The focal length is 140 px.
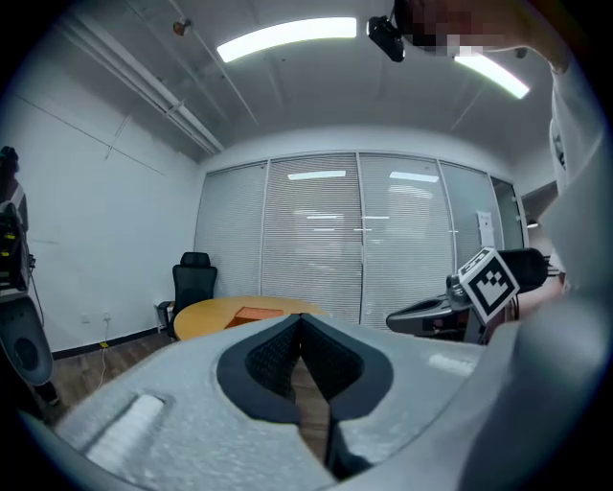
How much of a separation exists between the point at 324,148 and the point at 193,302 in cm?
239.1

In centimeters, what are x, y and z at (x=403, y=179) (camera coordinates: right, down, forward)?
(113.5, -73.8, 140.3)

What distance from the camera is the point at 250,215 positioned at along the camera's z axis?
1.658m

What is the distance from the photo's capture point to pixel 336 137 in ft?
5.195

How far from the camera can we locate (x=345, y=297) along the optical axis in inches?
54.24

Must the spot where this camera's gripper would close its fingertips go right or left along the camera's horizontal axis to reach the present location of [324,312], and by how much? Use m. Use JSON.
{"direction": "right", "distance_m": 0.130}

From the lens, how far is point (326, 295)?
1.411 meters

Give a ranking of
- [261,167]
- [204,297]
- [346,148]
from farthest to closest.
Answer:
[261,167] → [346,148] → [204,297]

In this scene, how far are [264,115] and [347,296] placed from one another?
282.8 centimetres

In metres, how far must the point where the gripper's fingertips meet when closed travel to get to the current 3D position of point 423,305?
0.204

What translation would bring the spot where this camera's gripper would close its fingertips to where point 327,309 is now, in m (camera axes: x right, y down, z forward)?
(0.214, 0.618, 1.283)

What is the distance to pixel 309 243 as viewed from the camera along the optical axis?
1.497 metres

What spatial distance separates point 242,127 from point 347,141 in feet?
5.531

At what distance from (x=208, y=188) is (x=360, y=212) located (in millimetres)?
2128

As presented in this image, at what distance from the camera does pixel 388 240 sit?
1.367 meters

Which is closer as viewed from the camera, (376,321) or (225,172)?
(376,321)

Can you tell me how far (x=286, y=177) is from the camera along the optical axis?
163.1cm

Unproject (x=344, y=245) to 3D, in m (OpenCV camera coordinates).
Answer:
(0.396, 0.014, 1.438)

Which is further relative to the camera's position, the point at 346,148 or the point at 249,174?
the point at 249,174

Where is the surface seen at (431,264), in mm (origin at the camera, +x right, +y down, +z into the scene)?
(1352, 221, 1255)

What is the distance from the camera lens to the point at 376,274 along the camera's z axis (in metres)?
1.347

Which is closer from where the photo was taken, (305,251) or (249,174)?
(305,251)

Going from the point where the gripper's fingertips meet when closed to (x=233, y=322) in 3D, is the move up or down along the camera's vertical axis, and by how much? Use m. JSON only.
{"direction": "down", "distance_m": 0.345}

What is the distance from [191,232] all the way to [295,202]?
1.587 meters

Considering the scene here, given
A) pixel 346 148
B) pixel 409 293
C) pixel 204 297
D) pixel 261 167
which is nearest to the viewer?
pixel 409 293

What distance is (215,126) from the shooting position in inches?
77.17

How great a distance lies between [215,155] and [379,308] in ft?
10.098
